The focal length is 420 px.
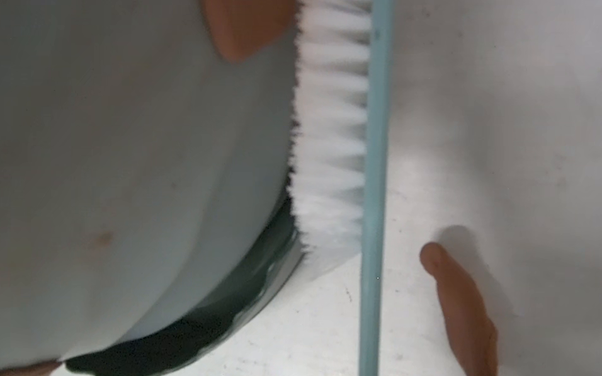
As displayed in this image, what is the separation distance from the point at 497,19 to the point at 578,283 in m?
0.070

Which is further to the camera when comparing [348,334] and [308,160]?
[348,334]

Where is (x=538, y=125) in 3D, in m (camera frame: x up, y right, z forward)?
(0.015, 0.064, 0.109)

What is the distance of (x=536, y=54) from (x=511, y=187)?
33 millimetres

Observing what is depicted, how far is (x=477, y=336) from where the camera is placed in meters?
0.110

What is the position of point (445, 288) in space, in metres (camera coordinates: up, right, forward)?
(-0.027, 0.042, 0.115)

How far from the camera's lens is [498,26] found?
0.382 feet

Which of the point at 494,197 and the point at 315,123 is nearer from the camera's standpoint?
the point at 315,123

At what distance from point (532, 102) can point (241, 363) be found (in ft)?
0.428

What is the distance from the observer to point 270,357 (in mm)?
154

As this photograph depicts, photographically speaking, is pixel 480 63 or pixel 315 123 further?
pixel 480 63

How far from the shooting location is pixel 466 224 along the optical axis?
0.387 feet

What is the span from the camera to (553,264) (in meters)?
0.105

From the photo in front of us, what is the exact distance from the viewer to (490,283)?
0.114 m

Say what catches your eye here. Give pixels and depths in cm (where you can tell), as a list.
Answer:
- pot wall (9, 94)
- brush (335, 80): 9.1 cm

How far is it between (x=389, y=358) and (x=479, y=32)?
94mm

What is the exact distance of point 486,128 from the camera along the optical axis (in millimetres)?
116

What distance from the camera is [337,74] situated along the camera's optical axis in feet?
0.299
